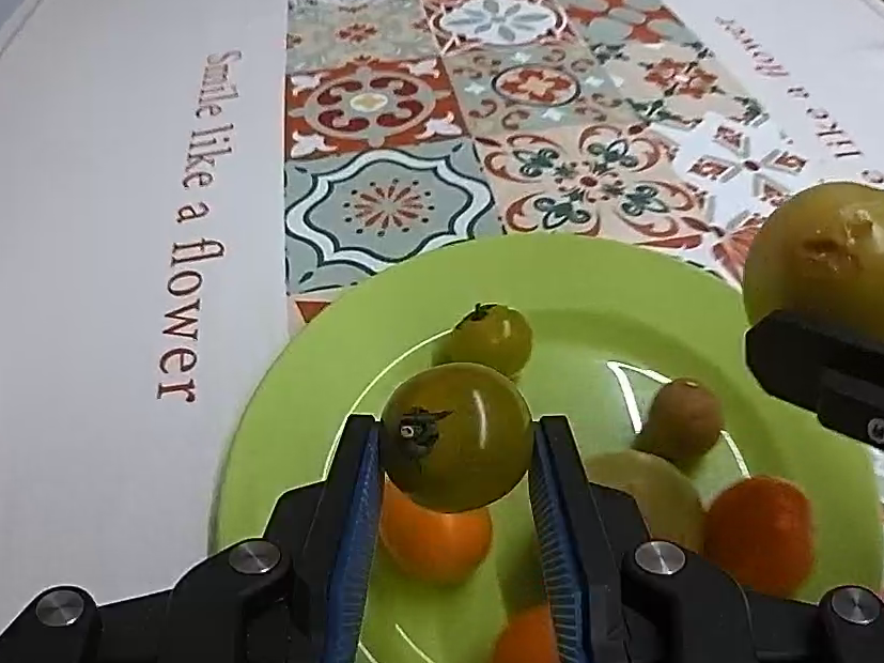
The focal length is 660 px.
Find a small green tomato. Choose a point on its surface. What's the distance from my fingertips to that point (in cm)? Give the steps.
Where the fingertips would meet: pixel (454, 439), depth: about 13.1 cm
Small green tomato: pixel (455, 435), depth: about 11.0 cm
Forward = object depth - fingertip depth = 11.0 - 13.1 = -2.1 cm
Right of the fingertips: about 0.0 cm
Down from the fingertips: about -0.6 cm
Straight-line distance = sqrt(forward^2 + right^2 + down^2) = sqrt((-2.1)^2 + 0.0^2 + (-0.6)^2) = 2.2 cm
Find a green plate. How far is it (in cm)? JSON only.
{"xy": [292, 430], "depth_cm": 20.7}
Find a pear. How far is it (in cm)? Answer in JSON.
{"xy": [842, 266], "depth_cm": 11.0}
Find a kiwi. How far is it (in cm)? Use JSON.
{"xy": [684, 421], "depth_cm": 19.9}
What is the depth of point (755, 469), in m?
0.21
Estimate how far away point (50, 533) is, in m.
0.19
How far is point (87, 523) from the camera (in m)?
0.20
